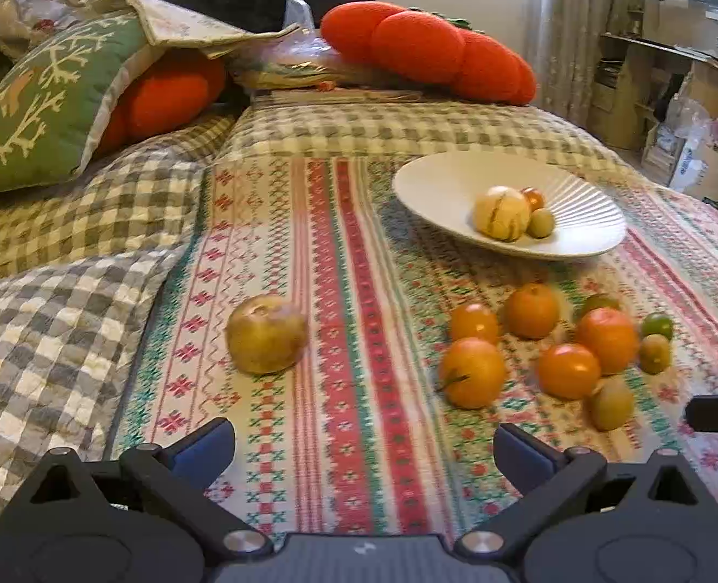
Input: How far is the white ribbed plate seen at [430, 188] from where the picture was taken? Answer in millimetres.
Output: Approximately 373 mm.
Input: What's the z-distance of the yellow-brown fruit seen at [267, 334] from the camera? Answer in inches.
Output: Approximately 8.6 in.
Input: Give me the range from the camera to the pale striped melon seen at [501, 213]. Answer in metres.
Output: Approximately 0.318 m.
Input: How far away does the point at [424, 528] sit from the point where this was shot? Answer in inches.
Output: Approximately 6.2 in.
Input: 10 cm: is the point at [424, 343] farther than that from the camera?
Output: Yes.
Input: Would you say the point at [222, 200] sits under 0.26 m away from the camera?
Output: No.
